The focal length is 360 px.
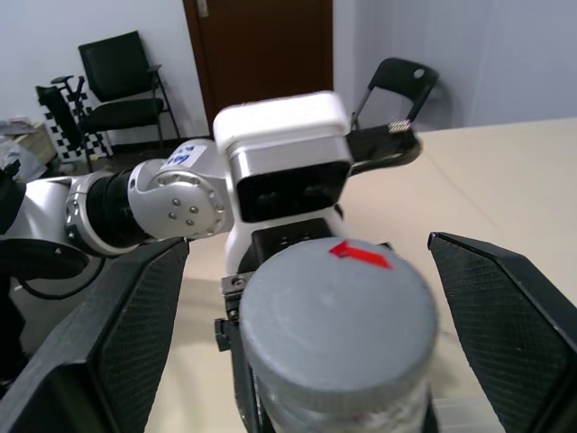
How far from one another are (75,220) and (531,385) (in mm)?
261

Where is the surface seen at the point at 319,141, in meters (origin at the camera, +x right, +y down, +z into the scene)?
(0.012, -0.025, 0.119)

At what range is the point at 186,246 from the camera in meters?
0.100

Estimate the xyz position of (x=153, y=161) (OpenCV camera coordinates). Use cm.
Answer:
(-8.6, -3.6, 23.5)

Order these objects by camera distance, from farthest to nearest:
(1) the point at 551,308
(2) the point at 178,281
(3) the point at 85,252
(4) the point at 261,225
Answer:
1. (3) the point at 85,252
2. (4) the point at 261,225
3. (2) the point at 178,281
4. (1) the point at 551,308

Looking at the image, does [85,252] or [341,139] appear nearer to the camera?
[341,139]

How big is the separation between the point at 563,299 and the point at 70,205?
269 mm

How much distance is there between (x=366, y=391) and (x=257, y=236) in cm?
8.6

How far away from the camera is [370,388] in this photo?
0.064 m

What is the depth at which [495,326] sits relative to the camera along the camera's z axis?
0.073m

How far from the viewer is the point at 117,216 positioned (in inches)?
9.35

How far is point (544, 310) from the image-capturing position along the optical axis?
61 mm

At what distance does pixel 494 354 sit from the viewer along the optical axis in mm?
73

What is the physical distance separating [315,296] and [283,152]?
57 millimetres

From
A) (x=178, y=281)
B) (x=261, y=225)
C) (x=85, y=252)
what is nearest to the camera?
(x=178, y=281)

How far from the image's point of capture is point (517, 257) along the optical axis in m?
0.075

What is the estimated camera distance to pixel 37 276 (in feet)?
0.855

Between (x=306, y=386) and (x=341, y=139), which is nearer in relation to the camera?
(x=306, y=386)

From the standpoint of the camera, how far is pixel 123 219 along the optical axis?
0.237 meters

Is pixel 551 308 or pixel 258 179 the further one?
pixel 258 179

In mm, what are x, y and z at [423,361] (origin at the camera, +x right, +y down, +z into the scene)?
(28, 29, 70)

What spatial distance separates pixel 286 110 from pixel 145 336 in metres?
0.083

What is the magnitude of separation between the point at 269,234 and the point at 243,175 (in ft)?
0.119
